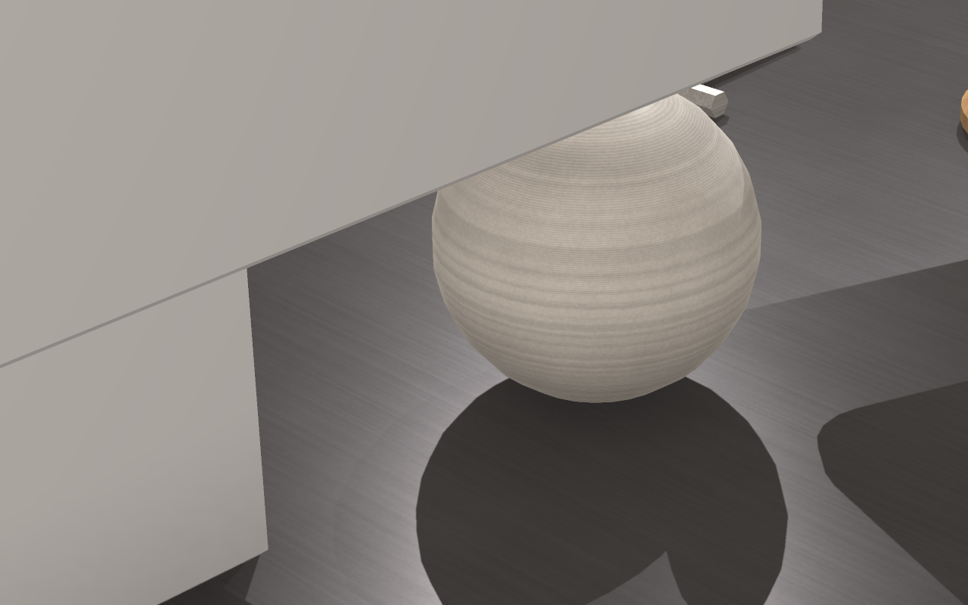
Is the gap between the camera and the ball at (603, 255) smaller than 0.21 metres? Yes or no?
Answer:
no
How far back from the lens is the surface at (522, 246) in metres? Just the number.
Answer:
0.512
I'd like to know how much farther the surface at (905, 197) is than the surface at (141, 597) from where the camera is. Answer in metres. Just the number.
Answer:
0.170
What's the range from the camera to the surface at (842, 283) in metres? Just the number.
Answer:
0.598
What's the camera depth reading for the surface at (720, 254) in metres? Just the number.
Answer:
0.518
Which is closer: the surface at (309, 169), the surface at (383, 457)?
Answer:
surface at (309, 169)
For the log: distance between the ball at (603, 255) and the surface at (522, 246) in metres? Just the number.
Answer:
0.017
